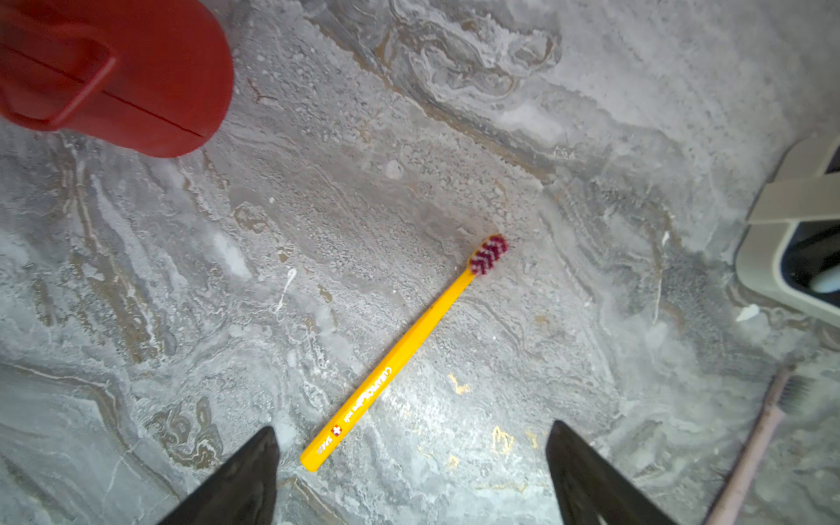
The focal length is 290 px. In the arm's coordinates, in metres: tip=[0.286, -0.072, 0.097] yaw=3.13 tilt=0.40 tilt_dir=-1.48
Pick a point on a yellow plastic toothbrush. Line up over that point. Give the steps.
Yellow plastic toothbrush: pixel (494, 246)
Going straight down, the gripper lands at: (418, 349)
Error right in the image ≈ 0.042 m
Error up in the image ≈ 0.056 m
Image right, in the arm's axes = (cos(yaw), sin(yaw)) = (cos(3.13), sin(3.13)) = (-1.000, 0.012)
Image up, in the arm's axes = (-sin(yaw), cos(yaw)) = (-0.012, -1.000)
Move = error right × image right + error up × image up = 0.042 × (-1.000, 0.012) + 0.056 × (-0.012, -1.000) = (-0.043, -0.055) m
Goal = tip + move = (0.286, -0.072) + (-0.043, -0.055) = (0.243, -0.127) m
Distance to move = √((-0.043)² + (-0.055)²) = 0.070 m
Lined up before the move (within 0.02 m)? 0.070 ≥ 0.02, so no
